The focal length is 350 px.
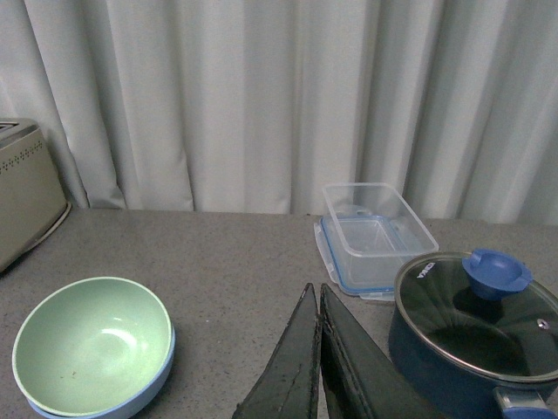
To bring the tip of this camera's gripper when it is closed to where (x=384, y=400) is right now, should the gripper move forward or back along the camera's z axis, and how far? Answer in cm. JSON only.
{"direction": "back", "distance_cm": 3.9}

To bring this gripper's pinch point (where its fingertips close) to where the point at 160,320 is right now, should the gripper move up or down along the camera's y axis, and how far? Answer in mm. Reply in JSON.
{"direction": "down", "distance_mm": 95}

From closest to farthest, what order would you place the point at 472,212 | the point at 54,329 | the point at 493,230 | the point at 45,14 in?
the point at 54,329, the point at 45,14, the point at 493,230, the point at 472,212

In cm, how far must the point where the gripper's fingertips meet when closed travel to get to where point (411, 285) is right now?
32.5

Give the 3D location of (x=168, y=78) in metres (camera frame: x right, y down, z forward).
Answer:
(-0.179, -0.219, 0.559)

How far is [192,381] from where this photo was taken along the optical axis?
38.0 cm

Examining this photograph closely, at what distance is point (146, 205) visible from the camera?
0.70 metres

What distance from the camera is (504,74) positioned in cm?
57.6

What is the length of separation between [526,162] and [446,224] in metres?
0.17

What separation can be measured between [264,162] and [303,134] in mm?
87

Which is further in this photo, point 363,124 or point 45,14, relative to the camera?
point 363,124

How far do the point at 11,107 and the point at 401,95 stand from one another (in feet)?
2.19

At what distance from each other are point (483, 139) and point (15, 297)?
0.83 m

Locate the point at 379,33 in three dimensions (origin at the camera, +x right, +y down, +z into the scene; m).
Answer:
(0.161, -0.289, 0.554)

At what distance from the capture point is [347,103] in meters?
0.58

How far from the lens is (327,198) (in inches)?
24.01

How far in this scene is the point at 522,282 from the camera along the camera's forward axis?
0.32m

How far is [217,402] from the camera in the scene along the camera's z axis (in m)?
0.36

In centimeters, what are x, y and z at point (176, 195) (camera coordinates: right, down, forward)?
(-20.2, -3.7, 68.2)

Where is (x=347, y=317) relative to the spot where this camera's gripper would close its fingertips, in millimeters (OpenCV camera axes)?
(9, 3, -15)

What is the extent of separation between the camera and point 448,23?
1.780 feet

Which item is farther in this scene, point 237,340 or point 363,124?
point 363,124

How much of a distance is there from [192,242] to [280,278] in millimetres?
181

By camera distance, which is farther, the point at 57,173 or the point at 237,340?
the point at 57,173

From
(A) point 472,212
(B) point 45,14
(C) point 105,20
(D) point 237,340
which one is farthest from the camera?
(A) point 472,212

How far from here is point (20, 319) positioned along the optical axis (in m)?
0.46

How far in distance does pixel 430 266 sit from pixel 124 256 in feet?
1.54
